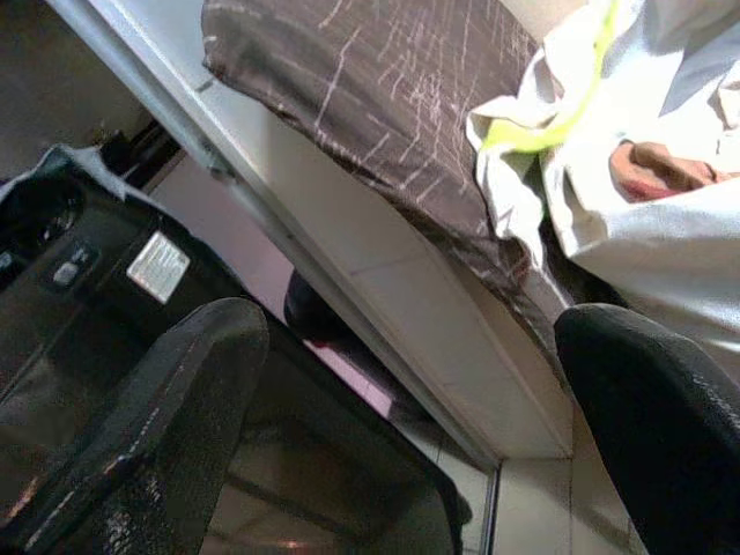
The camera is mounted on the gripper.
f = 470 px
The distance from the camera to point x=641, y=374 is 74mm.
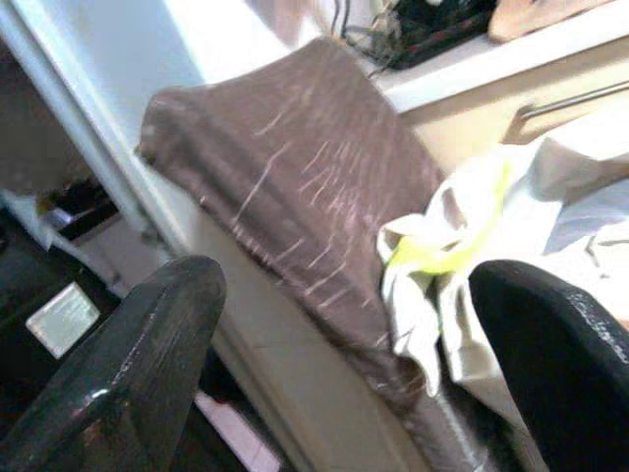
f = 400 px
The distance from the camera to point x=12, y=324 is 357mm.
